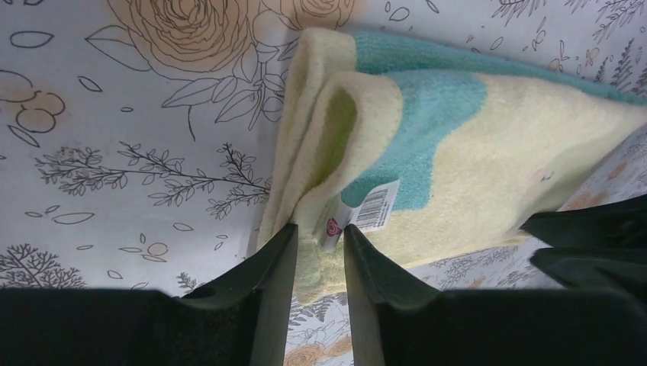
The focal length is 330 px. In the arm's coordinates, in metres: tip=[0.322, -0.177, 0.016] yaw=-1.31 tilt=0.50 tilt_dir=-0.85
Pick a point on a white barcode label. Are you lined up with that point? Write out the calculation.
White barcode label: pixel (369, 216)
Spot straight below the gripper: (319, 229)
Gap right in the image: about 0.026 m
Gap up in the image: about -0.001 m
Image right, in the arm's axes = (cos(yaw), sin(yaw)) = (cos(-1.31), sin(-1.31)) = (0.258, -0.966)
Image up, in the arm's axes = (-sin(yaw), cos(yaw)) = (0.966, 0.258)
Move = gap right * image right + gap up * image up = 0.026 * (0.258, -0.966) + (-0.001) * (0.966, 0.258) = (0.006, -0.025) m
Target = tip + move = (0.322, -0.177) + (0.006, -0.025) = (0.328, -0.202) m
Distance to move = sqrt(0.006^2 + (-0.025)^2) = 0.026 m
Lined up (within 0.02 m)? 0.026 >= 0.02, so no
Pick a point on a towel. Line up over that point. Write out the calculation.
Towel: pixel (490, 131)
Spot straight below the gripper: (319, 229)
Gap right in the image: about 0.090 m
Gap up in the image: about 0.031 m
Image right, in the arm's axes = (cos(yaw), sin(yaw)) = (cos(-1.31), sin(-1.31)) = (0.258, -0.966)
Image up, in the arm's axes = (-sin(yaw), cos(yaw)) = (0.966, 0.258)
Move = gap right * image right + gap up * image up = 0.090 * (0.258, -0.966) + 0.031 * (0.966, 0.258) = (0.053, -0.079) m
Target = tip + move = (0.322, -0.177) + (0.053, -0.079) = (0.375, -0.256) m
Distance to move = sqrt(0.053^2 + (-0.079)^2) = 0.095 m
Already lined up (within 0.02 m)? 0.095 >= 0.02, so no
